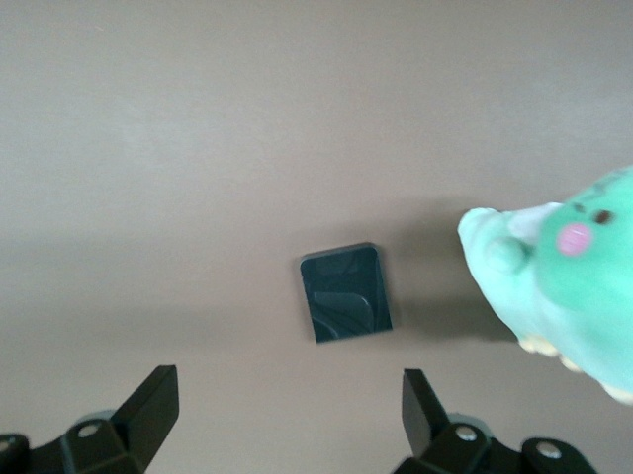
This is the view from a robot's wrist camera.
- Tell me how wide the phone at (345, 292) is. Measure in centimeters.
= 7.3
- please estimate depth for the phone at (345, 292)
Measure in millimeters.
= 354
